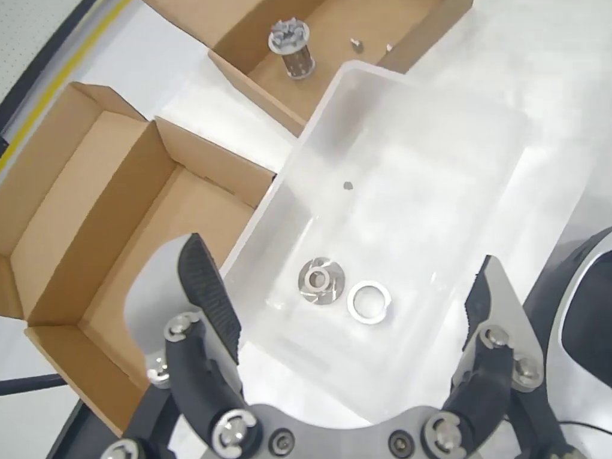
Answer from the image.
Does the round flange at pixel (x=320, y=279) measure narrower than 3 cm? (Y/N)
N.
i need to know: does the round flange go farther from the camera or closer to the camera when it's moved to the small screw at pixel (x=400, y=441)?
closer
Assuming the camera doesn't move, which way should the small screw be pushed sideways so it sits in the horizontal centre of the image?
left
